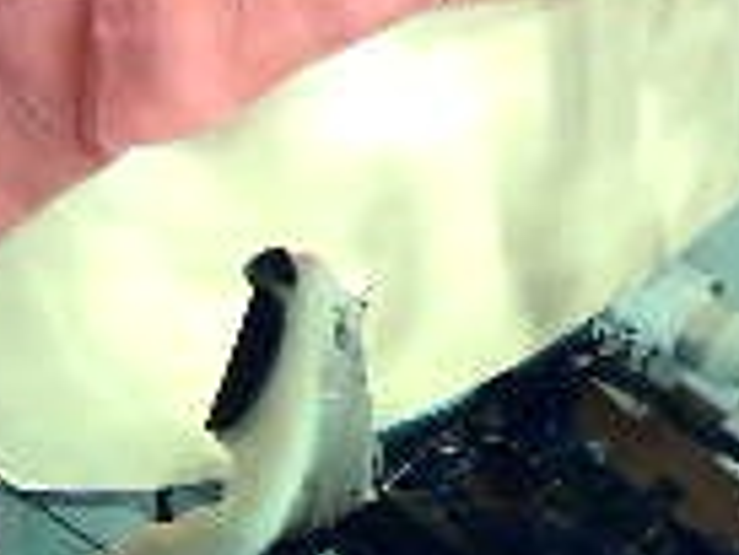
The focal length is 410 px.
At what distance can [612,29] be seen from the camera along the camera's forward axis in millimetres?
249

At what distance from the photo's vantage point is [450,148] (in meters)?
0.266

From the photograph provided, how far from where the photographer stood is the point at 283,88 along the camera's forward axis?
8.28 inches

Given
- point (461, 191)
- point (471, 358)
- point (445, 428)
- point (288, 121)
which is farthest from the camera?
point (445, 428)

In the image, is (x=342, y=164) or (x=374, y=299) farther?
(x=374, y=299)

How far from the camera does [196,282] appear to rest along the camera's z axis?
27.1 centimetres

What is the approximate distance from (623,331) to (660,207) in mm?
223

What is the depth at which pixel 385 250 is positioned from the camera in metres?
0.299

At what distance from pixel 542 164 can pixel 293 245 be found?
196 millimetres

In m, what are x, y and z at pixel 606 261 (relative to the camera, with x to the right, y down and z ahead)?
(0.247, 0.002, 0.411)

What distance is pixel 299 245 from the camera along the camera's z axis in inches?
10.79

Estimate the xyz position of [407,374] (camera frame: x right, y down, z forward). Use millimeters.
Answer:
(31, 88, 391)

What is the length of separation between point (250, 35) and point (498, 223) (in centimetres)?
23.5

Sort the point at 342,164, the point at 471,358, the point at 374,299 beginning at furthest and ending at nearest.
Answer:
the point at 471,358 > the point at 374,299 > the point at 342,164

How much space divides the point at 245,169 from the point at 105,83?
9.1 cm

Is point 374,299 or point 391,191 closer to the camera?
point 391,191

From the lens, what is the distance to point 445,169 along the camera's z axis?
0.275 meters

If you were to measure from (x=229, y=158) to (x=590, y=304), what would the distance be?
15.85 inches

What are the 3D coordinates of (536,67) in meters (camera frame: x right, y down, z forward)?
(0.120, -0.141, 0.248)

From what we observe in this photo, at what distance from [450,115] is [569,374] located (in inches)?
19.69

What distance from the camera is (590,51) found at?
255 millimetres

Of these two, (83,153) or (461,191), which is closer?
(83,153)

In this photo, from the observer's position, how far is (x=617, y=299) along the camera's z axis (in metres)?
0.466
